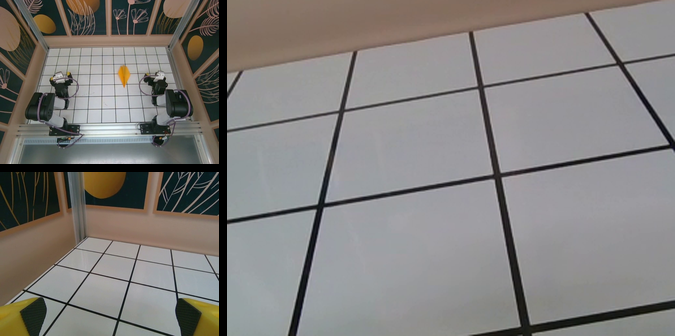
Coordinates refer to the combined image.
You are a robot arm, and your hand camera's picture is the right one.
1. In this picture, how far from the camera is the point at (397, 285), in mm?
~237 mm
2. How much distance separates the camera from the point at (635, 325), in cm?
~19.8 cm
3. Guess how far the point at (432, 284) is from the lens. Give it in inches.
~9.2 in
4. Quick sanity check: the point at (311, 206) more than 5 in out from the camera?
yes
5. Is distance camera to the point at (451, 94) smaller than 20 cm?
no
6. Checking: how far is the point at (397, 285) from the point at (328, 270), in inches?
~1.5 in
